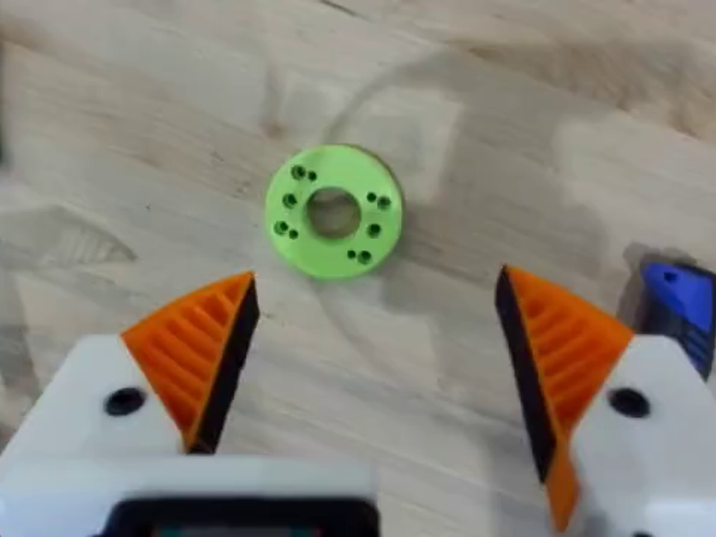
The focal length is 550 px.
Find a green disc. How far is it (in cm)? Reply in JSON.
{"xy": [333, 212], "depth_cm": 36.3}
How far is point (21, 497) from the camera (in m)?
0.12
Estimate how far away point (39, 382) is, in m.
0.42
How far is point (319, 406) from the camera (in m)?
0.41
